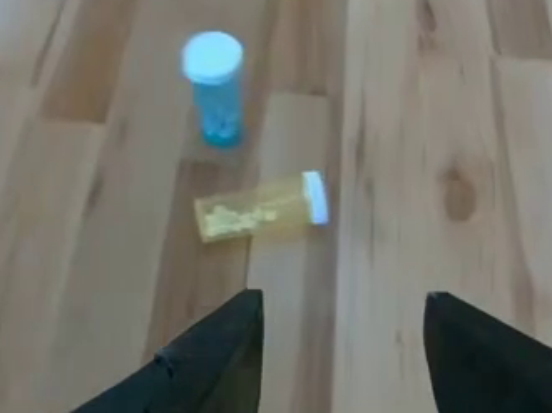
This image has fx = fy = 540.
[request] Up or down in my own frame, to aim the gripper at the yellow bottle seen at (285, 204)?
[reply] down
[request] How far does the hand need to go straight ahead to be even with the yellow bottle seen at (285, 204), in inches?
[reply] 6.7 inches
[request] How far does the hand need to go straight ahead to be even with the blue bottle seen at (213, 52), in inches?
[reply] 6.6 inches
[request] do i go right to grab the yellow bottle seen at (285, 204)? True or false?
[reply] false
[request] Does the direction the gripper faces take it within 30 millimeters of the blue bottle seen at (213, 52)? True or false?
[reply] false
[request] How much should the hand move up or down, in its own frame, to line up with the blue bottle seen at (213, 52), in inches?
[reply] 1.7 inches up
